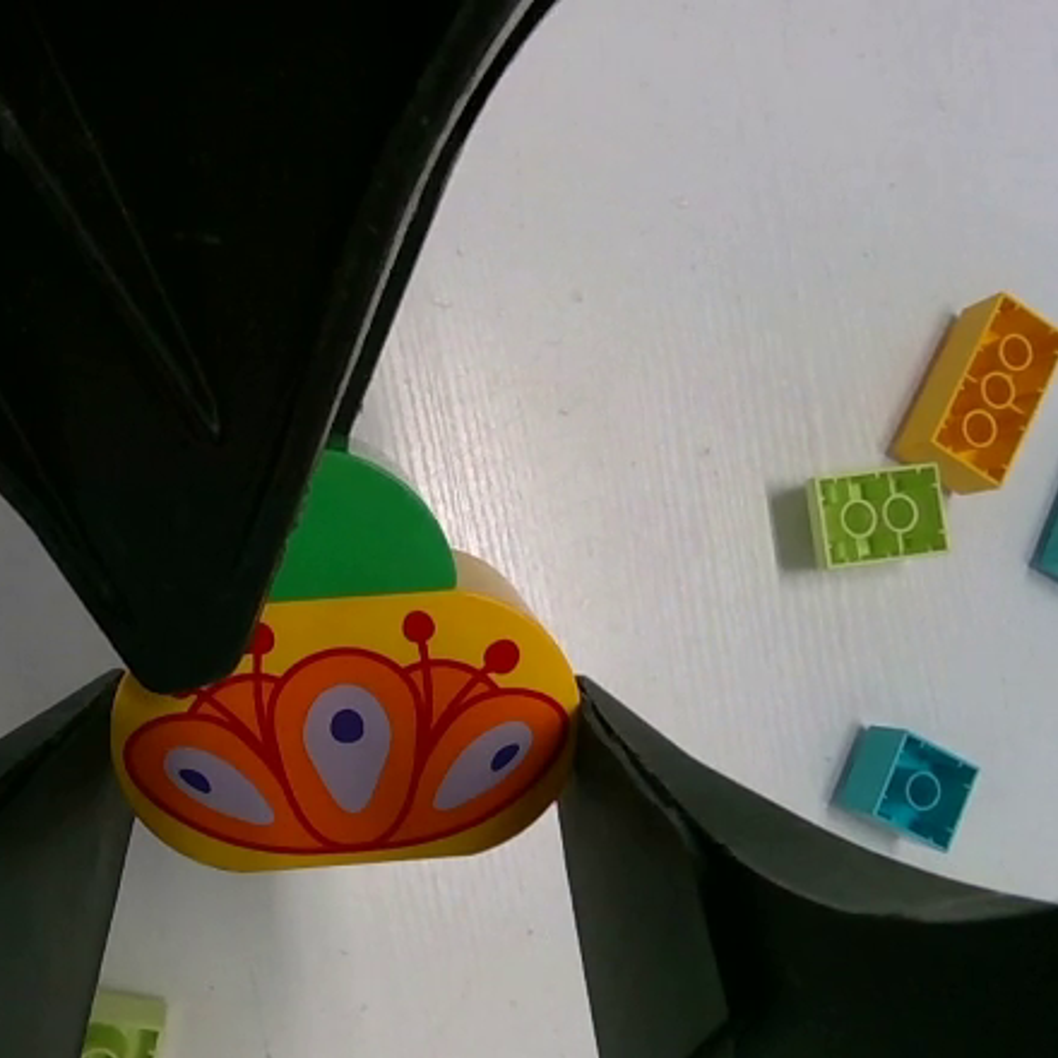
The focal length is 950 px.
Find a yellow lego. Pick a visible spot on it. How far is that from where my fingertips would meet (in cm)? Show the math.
Where the fingertips would meet: pixel (350, 696), depth ≈ 14.9 cm
Yellow lego: pixel (996, 361), depth ≈ 33.1 cm
Forward = object depth - fingertip depth = 33.1 - 14.9 = 18.2 cm
Right of the fingertips ≈ 22.2 cm
Down from the fingertips ≈ -9.8 cm
Straight-line distance = sqrt(forward^2 + right^2 + down^2) = sqrt(18.2^2 + 22.2^2 + (-9.8)^2) = 30.3 cm
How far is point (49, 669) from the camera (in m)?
0.292
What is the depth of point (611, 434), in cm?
32.6
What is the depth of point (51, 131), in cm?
8.1
